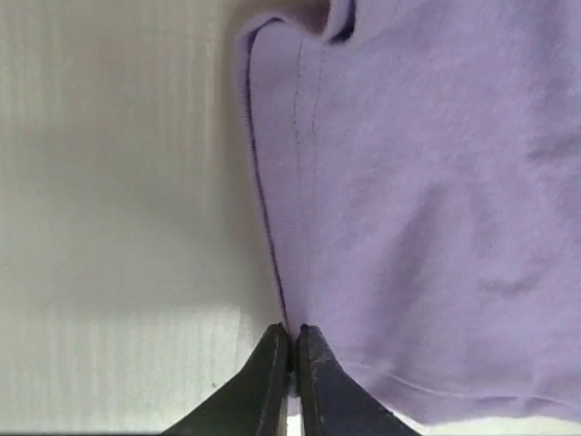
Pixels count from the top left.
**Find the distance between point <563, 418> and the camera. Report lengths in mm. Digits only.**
192

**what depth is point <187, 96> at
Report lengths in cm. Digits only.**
14.2

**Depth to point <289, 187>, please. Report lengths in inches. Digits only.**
6.0

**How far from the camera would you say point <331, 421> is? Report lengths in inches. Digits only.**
3.2

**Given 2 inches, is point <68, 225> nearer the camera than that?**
No

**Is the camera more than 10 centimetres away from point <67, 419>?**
Yes

